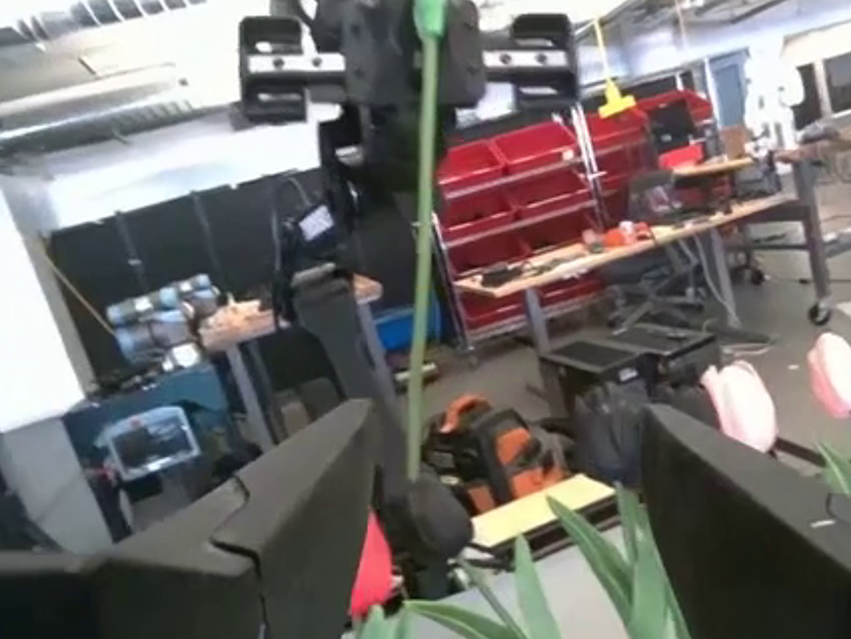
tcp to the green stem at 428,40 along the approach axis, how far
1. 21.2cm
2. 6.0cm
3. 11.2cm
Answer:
1
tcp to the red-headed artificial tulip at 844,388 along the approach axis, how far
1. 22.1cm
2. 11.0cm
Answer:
1
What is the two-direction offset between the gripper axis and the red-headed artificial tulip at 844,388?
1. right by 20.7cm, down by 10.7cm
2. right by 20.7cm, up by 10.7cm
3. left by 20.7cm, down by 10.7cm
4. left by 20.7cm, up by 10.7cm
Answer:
1
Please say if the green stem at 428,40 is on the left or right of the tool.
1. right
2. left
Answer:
2
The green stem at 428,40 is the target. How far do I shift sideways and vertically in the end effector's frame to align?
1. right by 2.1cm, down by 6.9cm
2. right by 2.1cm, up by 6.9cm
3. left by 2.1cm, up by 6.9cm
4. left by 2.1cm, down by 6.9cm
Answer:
3
